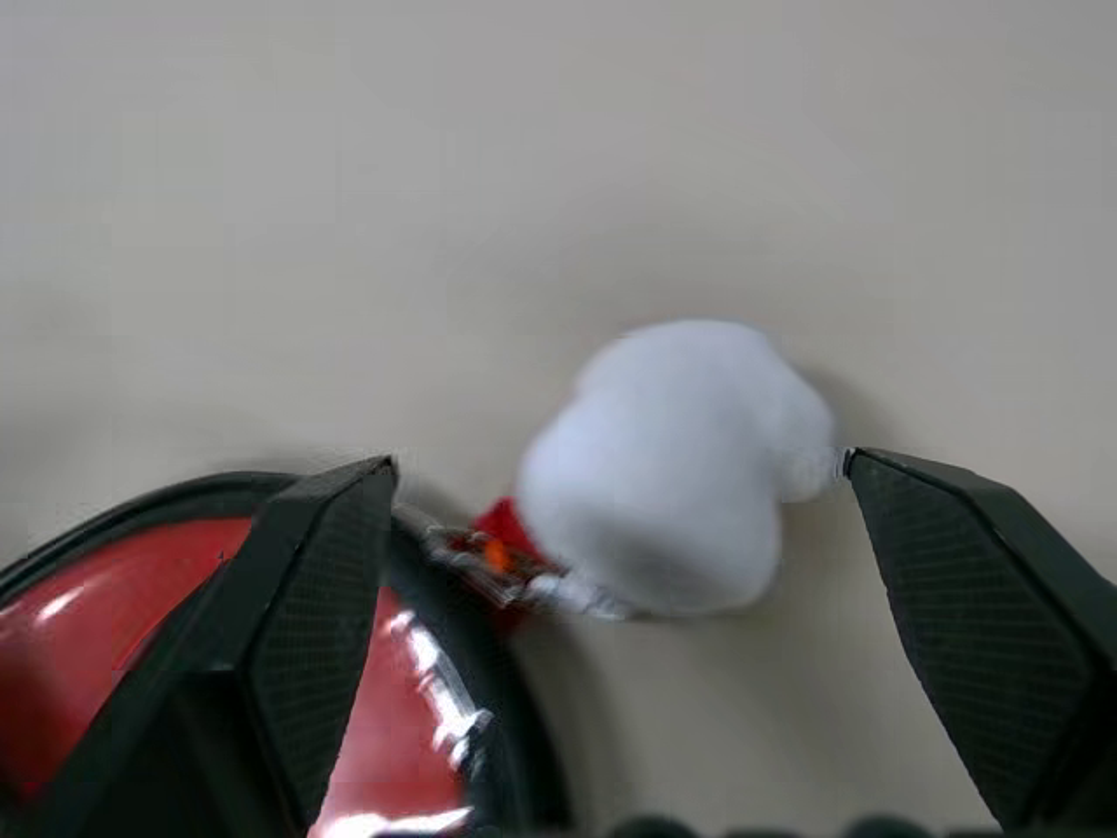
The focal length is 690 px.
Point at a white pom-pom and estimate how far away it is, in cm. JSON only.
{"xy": [672, 467], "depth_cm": 12.7}
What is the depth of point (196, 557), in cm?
17.7
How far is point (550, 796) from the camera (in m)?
0.134
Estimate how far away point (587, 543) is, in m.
0.140
